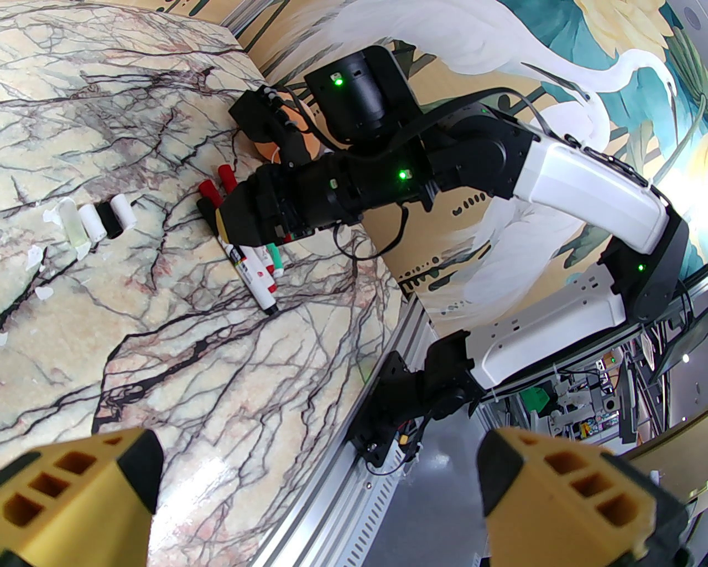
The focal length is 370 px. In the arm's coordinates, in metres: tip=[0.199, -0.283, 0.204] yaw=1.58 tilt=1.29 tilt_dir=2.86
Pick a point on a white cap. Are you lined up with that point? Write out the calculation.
White cap: pixel (121, 207)
Going straight down, the gripper lands at: (106, 468)
Offset right in the picture ≈ -0.051 m (measured parallel to the ground, though from here the point appears right of the landing spot)
Offset up in the picture ≈ 0.207 m
Picture right, in the arm's axes = (cos(yaw), sin(yaw)) = (cos(1.58), sin(1.58)) = (-0.009, 1.000)
Picture up, in the arm's axes = (-sin(yaw), cos(yaw)) = (-1.000, -0.009)
Move = offset right × picture right + offset up × picture up = -0.051 × (-0.009, 1.000) + 0.207 × (-1.000, -0.009) = (-0.207, -0.053) m
Goal = tip + move = (0.199, -0.283) + (-0.207, -0.053) = (-0.008, -0.336) m
Length of the move = √((-0.207)² + (-0.053)²) = 0.214 m
Lined up (within 0.02 m)? 0.214 ≥ 0.02, so no
